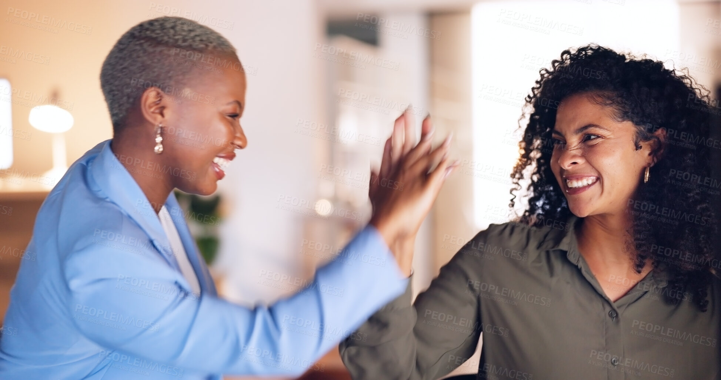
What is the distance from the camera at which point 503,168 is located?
390cm

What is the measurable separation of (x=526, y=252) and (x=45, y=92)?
8.31 ft

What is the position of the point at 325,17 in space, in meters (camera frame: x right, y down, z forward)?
(-0.25, -1.25, 3.85)

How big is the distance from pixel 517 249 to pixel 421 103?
2.71m

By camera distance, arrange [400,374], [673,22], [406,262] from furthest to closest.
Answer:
[673,22] → [400,374] → [406,262]

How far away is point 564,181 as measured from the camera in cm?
131

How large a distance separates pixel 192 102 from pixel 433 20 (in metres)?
3.13

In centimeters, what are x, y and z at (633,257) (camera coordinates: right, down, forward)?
(66, 16, 129)

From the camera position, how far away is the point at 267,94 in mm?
3758

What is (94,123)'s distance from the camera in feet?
8.71

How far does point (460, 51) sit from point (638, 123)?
2.69 meters

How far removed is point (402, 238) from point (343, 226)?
3.11m

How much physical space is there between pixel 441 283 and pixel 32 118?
8.01 ft

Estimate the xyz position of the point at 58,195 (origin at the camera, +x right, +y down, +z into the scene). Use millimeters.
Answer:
(-543, 11, 951)

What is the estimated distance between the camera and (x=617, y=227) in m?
1.31

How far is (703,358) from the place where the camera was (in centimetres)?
119

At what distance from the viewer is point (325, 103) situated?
12.9 ft

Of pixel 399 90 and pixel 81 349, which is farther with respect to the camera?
pixel 399 90

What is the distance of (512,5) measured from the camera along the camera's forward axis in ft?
11.4

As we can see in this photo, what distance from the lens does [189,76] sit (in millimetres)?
968

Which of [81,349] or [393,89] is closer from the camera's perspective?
[81,349]

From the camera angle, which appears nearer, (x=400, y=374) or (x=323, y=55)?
(x=400, y=374)

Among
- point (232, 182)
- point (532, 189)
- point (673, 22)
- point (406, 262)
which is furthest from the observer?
point (232, 182)
